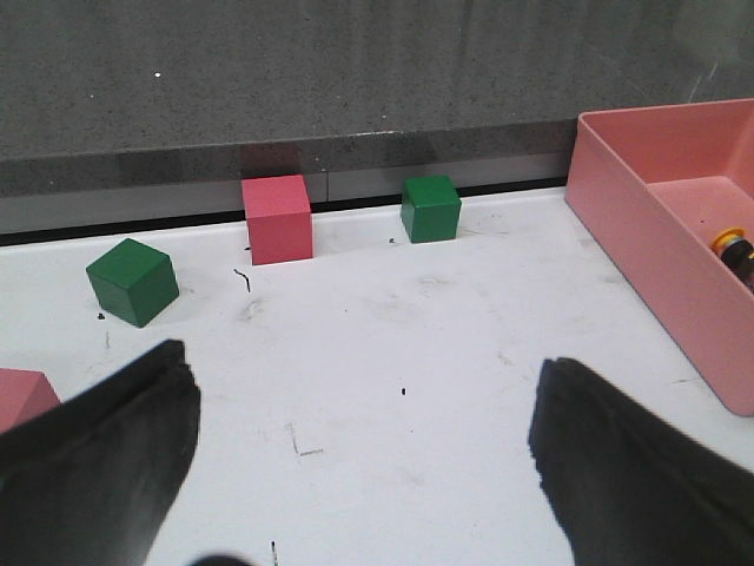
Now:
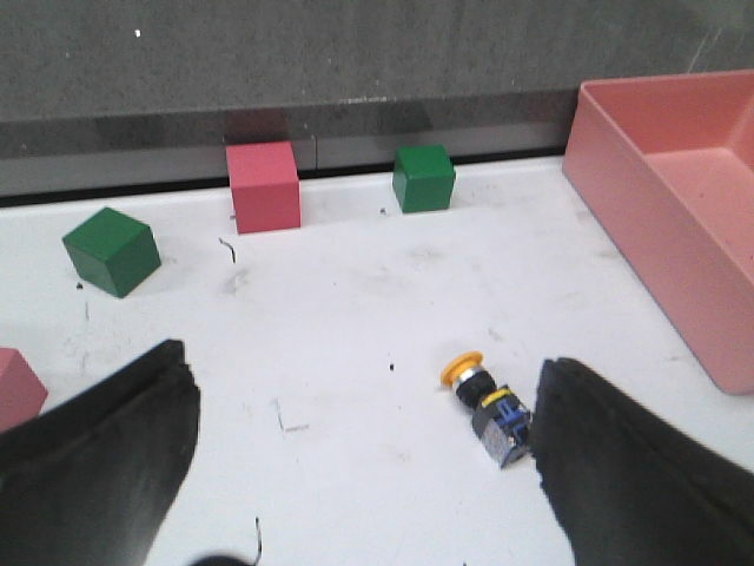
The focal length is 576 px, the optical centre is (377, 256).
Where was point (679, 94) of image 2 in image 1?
[676, 125]
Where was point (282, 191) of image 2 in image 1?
[295, 222]
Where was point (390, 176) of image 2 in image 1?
[398, 207]
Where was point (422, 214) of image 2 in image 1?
[430, 243]
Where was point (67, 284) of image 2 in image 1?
[89, 315]
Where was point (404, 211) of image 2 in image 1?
[413, 240]
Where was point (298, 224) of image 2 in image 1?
[311, 254]
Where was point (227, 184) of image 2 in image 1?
[243, 217]
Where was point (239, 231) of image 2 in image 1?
[254, 262]
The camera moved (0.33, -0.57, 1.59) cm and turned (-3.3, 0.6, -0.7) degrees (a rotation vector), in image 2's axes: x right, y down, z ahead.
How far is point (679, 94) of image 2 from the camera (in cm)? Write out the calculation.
Match in image 1: (676, 125)
Lens distortion: small
With the camera's turn undone = (676, 125) rotated by (3.3, -0.6, 0.7) degrees = (675, 94)
Disparity in x = 675 - 679 = -4 px, too small to triangulate
Depth by eye ~ 60.7 cm
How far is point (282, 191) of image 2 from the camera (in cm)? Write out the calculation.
Match in image 1: (295, 222)
Lens distortion: small
With the camera's turn undone = (295, 222) rotated by (3.3, -0.6, 0.7) degrees = (289, 187)
Disparity in x = 289 - 282 = 7 px, too small to triangulate
Depth by eye ~ 50.8 cm
